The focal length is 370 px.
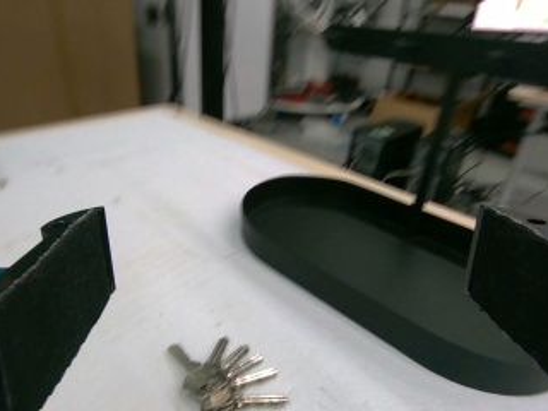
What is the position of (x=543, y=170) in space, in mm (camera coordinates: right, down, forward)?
(1096, -143, 1589)

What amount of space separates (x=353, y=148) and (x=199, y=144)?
4.166 feet

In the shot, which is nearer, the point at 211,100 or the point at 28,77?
the point at 211,100

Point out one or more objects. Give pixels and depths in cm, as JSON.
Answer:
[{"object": "tray", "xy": [314, 273], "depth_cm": 29.9}, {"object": "keys", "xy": [228, 379], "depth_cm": 22.7}]

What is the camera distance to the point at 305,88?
290.5 cm

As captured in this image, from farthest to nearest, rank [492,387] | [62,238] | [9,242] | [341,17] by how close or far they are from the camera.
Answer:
[341,17] → [9,242] → [492,387] → [62,238]

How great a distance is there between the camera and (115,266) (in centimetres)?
31.7

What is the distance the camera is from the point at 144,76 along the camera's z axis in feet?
6.718

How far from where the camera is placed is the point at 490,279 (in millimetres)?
90

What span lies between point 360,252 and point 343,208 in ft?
0.272

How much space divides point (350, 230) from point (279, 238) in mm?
78

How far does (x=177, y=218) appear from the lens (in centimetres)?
39.4

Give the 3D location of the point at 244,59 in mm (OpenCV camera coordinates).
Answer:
(-195, -942, 2381)

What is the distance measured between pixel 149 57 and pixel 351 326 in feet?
6.710

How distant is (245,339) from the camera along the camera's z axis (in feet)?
0.862

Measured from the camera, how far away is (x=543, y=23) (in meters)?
1.337

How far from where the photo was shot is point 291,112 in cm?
283.1

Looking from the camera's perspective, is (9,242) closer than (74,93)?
Yes
